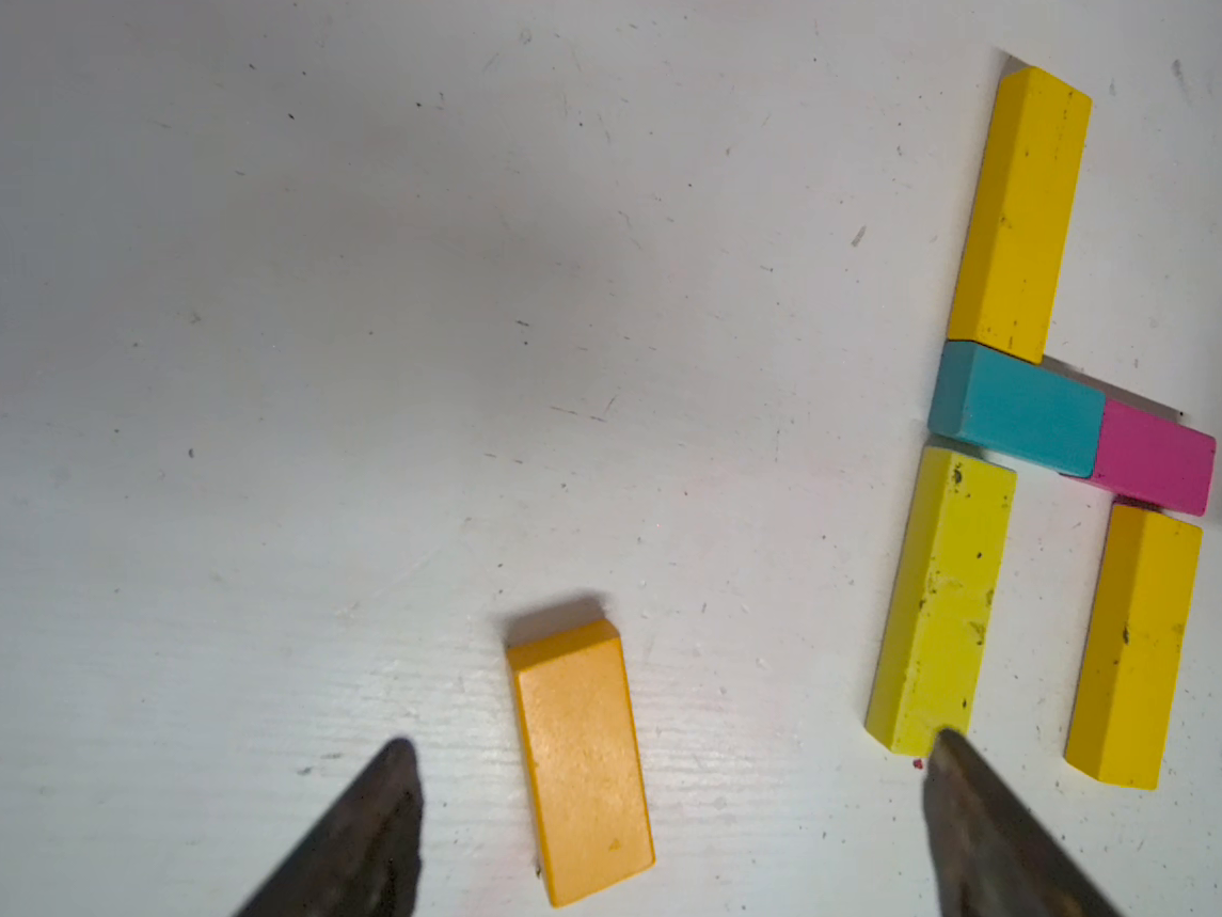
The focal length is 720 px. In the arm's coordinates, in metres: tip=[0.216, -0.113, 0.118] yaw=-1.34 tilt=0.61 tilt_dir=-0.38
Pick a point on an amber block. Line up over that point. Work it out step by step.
Amber block: at (580, 762)
Spot straight below the gripper: (522, 567)
Error right in the image ≈ 0.011 m
Error up in the image ≈ -0.044 m
Image right, in the arm's axes = (cos(yaw), sin(yaw)) = (cos(-1.34), sin(-1.34)) = (0.229, -0.973)
Image up, in the arm's axes = (-sin(yaw), cos(yaw)) = (0.973, 0.229)
Move = error right × image right + error up × image up = 0.011 × (0.229, -0.973) + (-0.044) × (0.973, 0.229) = (-0.040, -0.021) m
Target = tip + move = (0.216, -0.113) + (-0.040, -0.021) = (0.176, -0.134) m
Distance to move = √((-0.040)² + (-0.021)²) = 0.045 m
Lined up before the move (within 0.02 m)? 0.045 ≥ 0.02, so no
